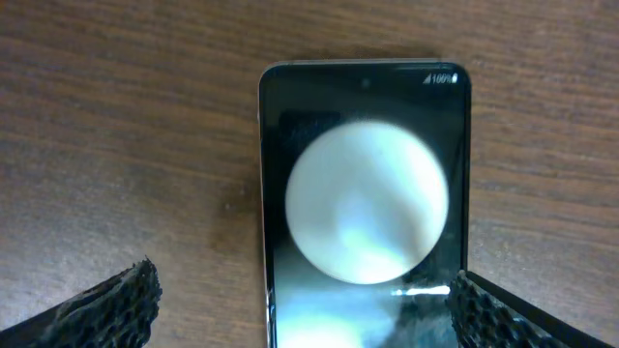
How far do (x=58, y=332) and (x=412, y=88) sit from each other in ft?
0.36

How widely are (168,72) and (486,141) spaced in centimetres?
11.9

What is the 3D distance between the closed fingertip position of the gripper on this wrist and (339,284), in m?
0.02

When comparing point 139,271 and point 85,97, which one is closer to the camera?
point 139,271

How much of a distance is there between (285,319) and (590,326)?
0.12 m

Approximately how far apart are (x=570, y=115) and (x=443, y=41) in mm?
56

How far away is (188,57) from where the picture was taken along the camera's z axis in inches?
4.39

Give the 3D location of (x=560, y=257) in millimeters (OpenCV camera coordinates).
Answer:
(97, 32, 121)

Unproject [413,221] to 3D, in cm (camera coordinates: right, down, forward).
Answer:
(3.5, 1.6, 10.8)

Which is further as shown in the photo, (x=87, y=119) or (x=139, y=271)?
(x=87, y=119)

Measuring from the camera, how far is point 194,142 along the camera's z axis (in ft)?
0.37

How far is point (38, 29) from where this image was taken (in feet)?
0.36

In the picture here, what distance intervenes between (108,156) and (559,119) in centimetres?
16.7

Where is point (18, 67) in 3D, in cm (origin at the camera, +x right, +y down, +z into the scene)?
(-10.3, -3.8, 11.0)

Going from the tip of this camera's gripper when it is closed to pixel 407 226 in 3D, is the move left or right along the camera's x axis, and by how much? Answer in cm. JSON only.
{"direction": "right", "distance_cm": 3.4}

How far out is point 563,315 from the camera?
122 mm

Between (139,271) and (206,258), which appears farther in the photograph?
(206,258)

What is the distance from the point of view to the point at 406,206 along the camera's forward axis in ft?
0.35

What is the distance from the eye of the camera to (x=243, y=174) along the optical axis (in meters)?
0.12

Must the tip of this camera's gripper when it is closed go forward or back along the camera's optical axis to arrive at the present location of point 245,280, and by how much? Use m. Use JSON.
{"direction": "forward", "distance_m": 0.023}

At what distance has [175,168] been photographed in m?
0.11

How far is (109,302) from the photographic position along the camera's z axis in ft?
0.24

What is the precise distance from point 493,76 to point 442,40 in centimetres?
2.3

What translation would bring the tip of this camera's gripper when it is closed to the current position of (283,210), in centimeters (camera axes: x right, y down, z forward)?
(-0.8, -2.1, 1.4)

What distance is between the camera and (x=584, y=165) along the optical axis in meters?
0.12
